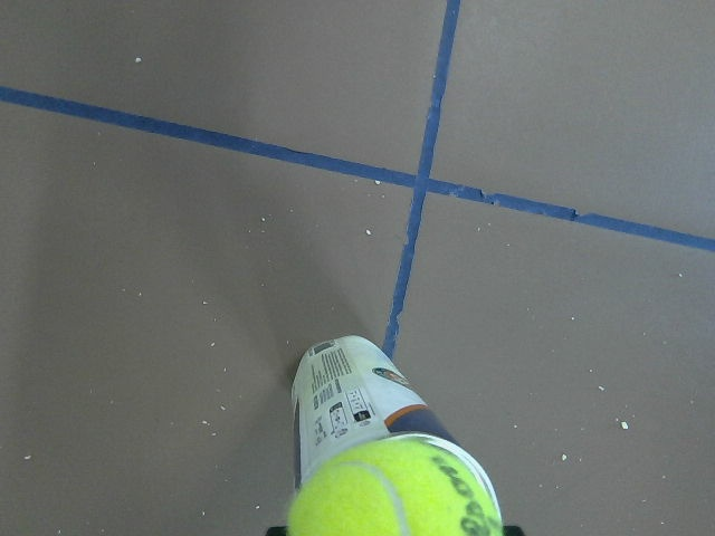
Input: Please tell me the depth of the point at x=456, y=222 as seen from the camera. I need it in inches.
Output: 15.6
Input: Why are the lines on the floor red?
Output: The lines on the floor are actually blue, not red.
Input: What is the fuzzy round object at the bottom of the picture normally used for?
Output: It is normally hit back and forth with rackets in a game of tennis.
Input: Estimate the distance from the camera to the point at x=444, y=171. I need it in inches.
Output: 15.4
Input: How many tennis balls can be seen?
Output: There is one tennis ball in view.
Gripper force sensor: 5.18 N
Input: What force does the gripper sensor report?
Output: The gripper sensor reports a force of 5.18 N.
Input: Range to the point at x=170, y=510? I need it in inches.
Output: 15.1
